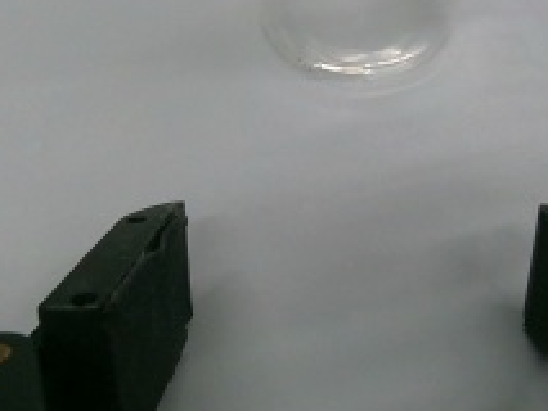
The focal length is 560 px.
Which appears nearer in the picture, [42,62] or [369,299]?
[369,299]

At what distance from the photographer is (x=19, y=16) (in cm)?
16.5

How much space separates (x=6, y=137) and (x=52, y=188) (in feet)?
0.07

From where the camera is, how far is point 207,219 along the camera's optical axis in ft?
0.42

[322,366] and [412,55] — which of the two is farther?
[412,55]

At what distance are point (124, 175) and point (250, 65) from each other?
4.5 cm

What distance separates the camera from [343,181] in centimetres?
13.2

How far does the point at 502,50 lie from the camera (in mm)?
149

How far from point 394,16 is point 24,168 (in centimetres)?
10.3

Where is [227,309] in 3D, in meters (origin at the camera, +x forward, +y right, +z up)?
(0.118, -0.010, -0.022)

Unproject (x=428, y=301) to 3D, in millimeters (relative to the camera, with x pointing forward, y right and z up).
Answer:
(116, 33, -20)

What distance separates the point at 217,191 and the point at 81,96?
0.156ft

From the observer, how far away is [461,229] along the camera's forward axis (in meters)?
0.12

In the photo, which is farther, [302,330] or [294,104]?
[294,104]

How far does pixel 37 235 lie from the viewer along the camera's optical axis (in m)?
0.13

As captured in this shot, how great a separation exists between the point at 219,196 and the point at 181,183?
0.033 feet

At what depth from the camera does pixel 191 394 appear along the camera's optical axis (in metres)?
0.11

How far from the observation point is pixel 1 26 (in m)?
0.16

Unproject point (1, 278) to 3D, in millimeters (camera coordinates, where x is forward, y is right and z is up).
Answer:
(124, -59, -16)

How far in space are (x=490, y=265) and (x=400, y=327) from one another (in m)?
0.03

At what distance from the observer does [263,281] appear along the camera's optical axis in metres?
0.12
